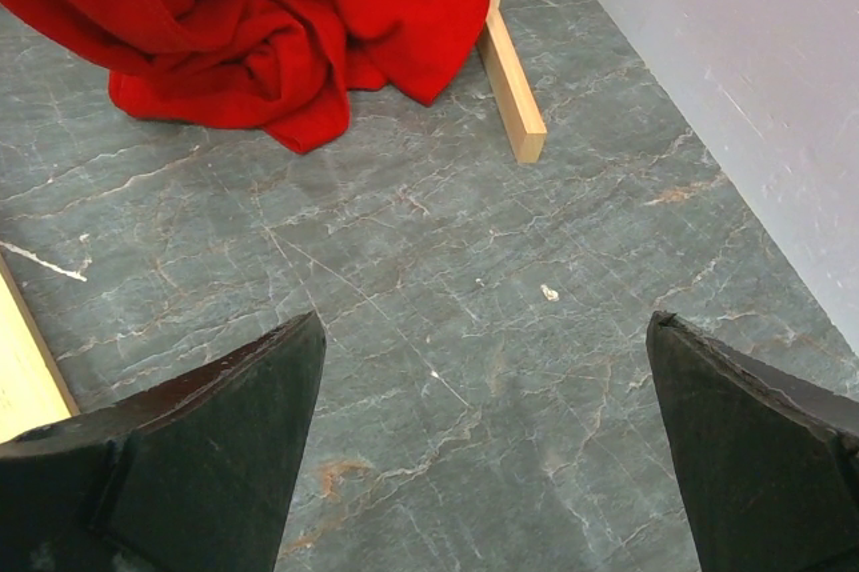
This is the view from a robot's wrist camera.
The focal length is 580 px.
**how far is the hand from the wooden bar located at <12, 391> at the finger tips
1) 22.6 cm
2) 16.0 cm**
2

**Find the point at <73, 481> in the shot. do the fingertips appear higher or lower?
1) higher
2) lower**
1

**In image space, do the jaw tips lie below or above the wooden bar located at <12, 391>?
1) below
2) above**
2

